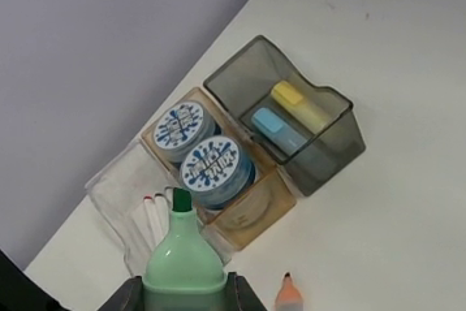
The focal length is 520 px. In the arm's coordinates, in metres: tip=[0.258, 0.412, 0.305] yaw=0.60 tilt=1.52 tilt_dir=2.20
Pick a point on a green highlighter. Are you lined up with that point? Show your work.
Green highlighter: at (184, 281)
Going straight down, the gripper lands at: (187, 290)
Offset right in the picture ≈ 0.006 m
Offset up in the picture ≈ -0.004 m
Picture right, in the arm's axes = (cos(yaw), sin(yaw)) = (cos(0.60), sin(0.60)) = (0.825, 0.565)
Picture up, in the arm's axes = (-sin(yaw), cos(yaw)) = (-0.565, 0.825)
Move = offset right * picture right + offset up * picture up = 0.006 * (0.825, 0.565) + (-0.004) * (-0.565, 0.825) = (0.007, 0.000) m
New position = tip + move = (0.258, 0.412) + (0.007, 0.000) = (0.265, 0.412) m
Distance to move = sqrt(0.007^2 + 0.000^2) = 0.007 m
Lined up (within 0.02 m)? 0.007 < 0.02, so yes
